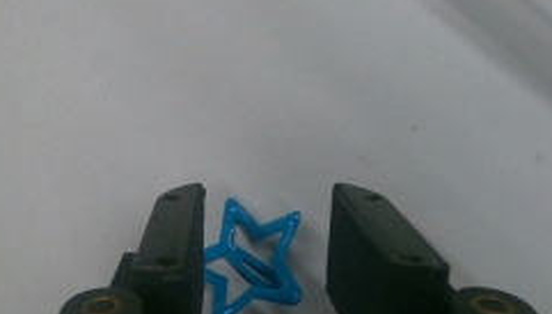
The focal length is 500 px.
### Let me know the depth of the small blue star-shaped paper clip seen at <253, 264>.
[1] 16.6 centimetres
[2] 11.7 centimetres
2

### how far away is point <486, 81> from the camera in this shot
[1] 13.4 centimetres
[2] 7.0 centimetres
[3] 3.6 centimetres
1

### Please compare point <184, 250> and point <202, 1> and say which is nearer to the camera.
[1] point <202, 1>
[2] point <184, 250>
2

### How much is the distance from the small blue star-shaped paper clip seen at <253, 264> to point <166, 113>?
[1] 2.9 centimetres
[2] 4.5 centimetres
2

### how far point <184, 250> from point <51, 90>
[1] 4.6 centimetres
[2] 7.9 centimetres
2

